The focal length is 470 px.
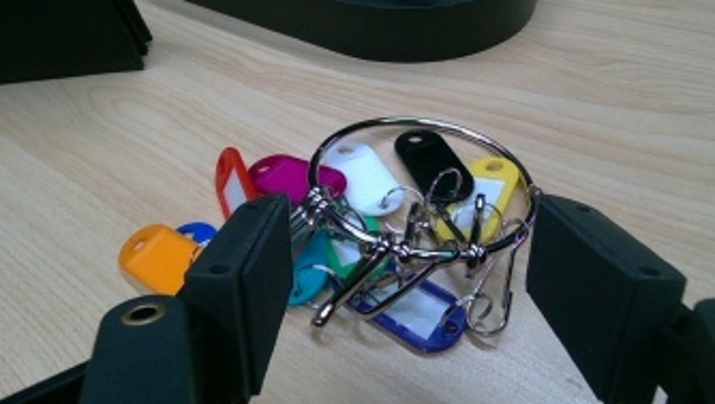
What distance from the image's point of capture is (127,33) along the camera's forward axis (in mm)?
245

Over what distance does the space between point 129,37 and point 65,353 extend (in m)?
0.167

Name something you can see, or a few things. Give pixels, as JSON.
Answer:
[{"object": "ring", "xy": [403, 212]}]

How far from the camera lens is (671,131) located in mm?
196

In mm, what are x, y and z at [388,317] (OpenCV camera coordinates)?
(10, 37, 146)

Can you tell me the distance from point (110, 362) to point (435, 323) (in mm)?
103

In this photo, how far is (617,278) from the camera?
0.229 feet

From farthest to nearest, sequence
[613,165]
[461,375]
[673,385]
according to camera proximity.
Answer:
[613,165]
[461,375]
[673,385]

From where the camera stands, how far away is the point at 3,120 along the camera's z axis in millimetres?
239

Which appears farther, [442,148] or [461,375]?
[442,148]

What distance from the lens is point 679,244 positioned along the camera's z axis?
6.26 inches

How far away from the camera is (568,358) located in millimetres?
136

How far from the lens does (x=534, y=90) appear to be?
222mm

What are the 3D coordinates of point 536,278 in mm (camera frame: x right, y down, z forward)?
(37, 16, 96)

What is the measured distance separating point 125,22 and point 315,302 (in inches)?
7.31

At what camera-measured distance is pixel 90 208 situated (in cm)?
19.3

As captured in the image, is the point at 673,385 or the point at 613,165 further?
the point at 613,165
